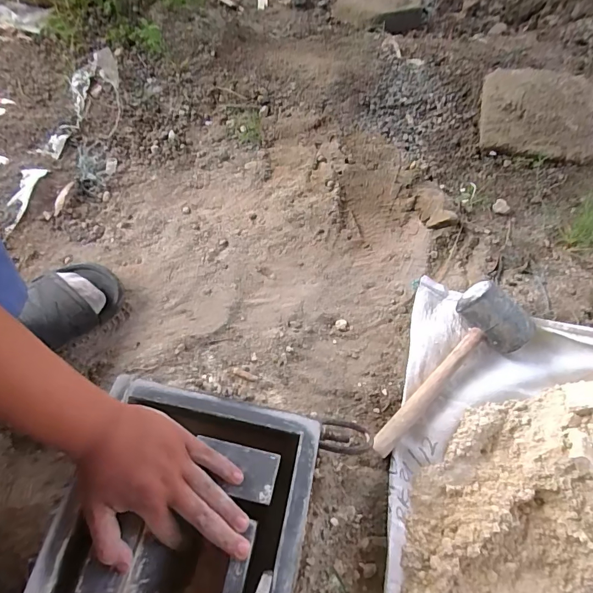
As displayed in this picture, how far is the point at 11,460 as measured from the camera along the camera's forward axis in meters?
0.515

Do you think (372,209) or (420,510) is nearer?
(420,510)

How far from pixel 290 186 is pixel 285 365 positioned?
33.0 centimetres

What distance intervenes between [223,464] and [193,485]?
0.034m

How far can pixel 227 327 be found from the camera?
621 millimetres

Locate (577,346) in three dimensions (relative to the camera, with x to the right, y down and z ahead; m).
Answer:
(0.412, 0.073, 0.579)

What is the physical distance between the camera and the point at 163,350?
0.602 m

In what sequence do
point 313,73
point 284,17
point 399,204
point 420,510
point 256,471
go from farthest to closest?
1. point 284,17
2. point 313,73
3. point 399,204
4. point 420,510
5. point 256,471

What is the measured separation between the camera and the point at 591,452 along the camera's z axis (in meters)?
0.484

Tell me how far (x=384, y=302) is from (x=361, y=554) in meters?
0.350

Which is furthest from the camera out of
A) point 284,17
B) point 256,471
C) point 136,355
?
point 284,17

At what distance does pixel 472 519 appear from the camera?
49.2cm

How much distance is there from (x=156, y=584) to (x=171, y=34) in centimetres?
95.6

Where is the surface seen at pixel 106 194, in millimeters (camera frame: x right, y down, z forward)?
(-351, -188, 719)

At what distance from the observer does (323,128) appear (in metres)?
0.754

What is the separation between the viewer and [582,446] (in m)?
0.491

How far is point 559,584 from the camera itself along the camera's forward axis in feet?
1.590

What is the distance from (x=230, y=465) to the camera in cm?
41.4

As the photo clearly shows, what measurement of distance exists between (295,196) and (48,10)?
2.329 feet

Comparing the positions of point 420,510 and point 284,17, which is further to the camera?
point 284,17

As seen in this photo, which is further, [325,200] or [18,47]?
[18,47]

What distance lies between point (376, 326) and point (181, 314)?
1.023 feet

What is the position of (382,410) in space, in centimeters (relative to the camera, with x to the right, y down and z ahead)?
(12.2, 16.1, 56.1)
